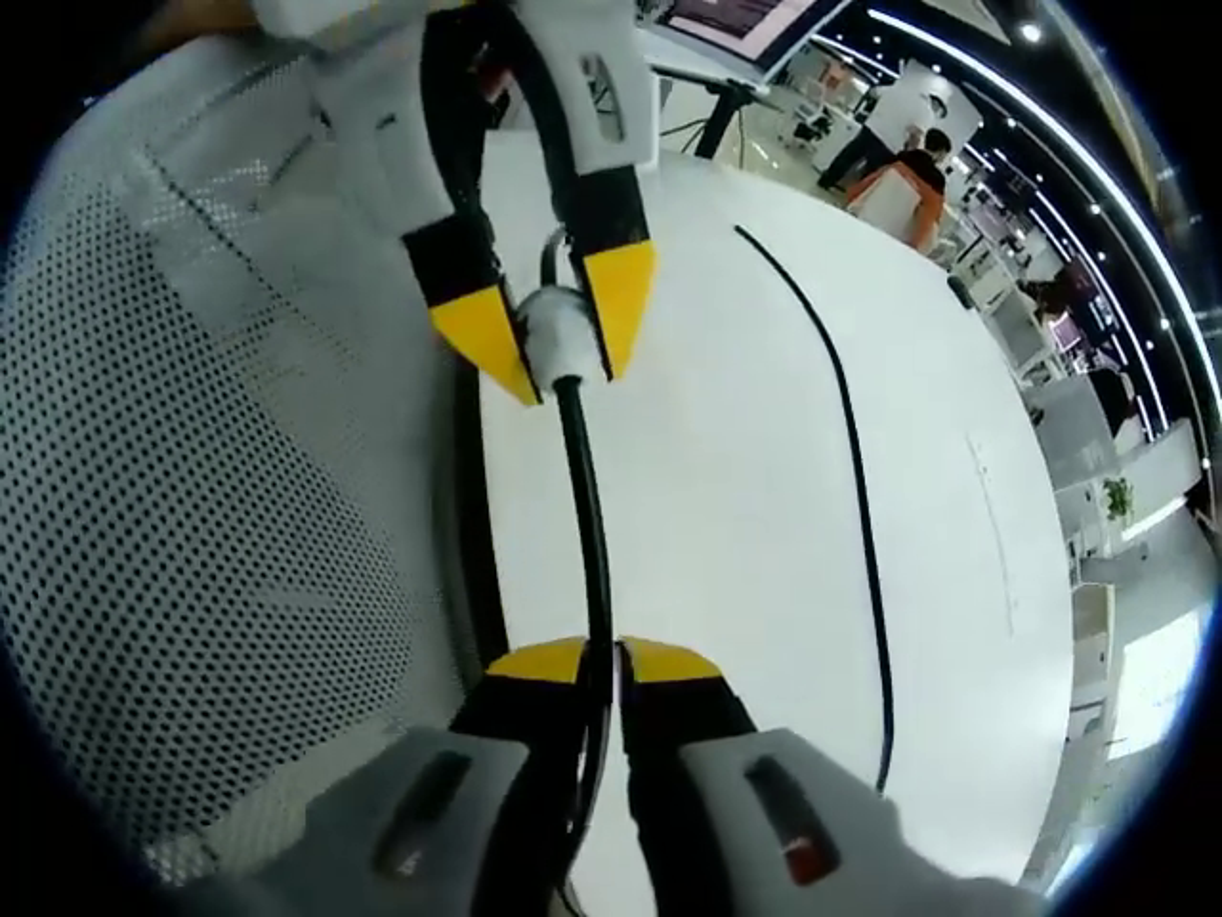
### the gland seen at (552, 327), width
2.1 centimeters

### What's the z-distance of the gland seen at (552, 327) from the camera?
10.3 centimeters

